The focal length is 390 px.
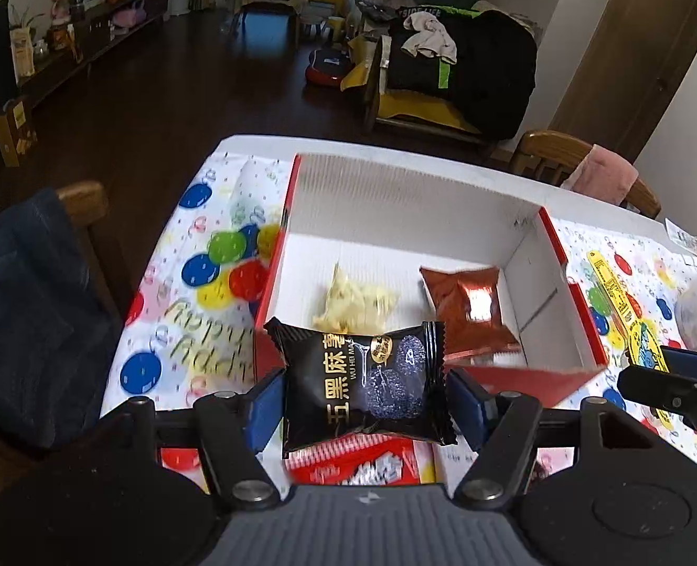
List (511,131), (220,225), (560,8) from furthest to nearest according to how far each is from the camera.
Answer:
(511,131), (560,8), (220,225)

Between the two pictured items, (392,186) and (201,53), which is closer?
(392,186)

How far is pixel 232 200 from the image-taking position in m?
0.466

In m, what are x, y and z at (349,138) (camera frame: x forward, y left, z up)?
(2.006, -0.001, 0.773)

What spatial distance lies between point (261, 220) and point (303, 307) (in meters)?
0.129

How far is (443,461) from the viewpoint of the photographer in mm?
292

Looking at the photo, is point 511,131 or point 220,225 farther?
point 511,131

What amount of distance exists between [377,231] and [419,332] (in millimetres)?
304

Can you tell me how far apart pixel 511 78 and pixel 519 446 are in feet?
6.962

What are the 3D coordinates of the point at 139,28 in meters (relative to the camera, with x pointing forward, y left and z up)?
(2.623, 1.933, 2.295)

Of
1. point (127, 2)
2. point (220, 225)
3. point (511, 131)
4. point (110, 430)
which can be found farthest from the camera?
point (127, 2)

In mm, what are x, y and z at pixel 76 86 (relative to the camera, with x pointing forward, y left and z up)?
(2034, 1965, 1390)

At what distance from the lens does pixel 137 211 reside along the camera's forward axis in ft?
4.642

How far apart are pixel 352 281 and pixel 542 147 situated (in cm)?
72.5

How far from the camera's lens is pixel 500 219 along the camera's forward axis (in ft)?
1.389

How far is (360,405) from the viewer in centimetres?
13.4

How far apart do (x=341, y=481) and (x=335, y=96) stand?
2503 mm

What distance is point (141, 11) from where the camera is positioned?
261.3cm

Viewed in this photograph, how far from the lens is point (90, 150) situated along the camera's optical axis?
5.292 feet

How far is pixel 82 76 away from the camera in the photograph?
213.9 centimetres

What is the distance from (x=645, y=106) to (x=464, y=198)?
2655 millimetres

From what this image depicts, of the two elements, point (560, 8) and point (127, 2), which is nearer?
point (560, 8)

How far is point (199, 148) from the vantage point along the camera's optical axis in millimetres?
1752
